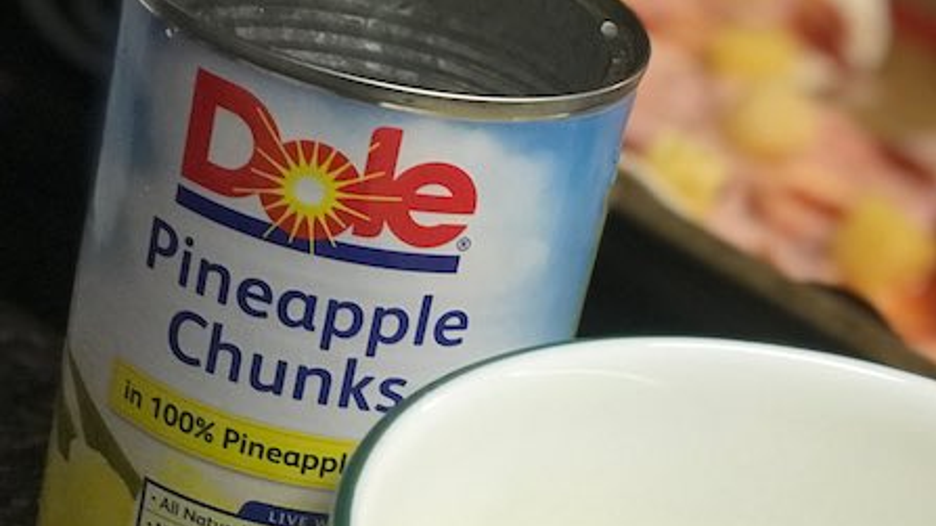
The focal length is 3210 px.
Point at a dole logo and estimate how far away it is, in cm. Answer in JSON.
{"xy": [317, 181], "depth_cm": 48.9}
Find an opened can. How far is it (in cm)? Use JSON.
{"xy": [308, 246], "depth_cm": 49.6}
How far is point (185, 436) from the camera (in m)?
0.516
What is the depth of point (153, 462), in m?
0.519
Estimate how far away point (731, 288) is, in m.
0.692
